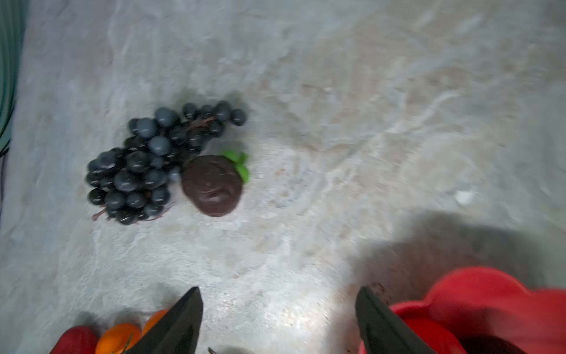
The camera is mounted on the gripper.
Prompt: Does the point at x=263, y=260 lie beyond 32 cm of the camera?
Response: Nope.

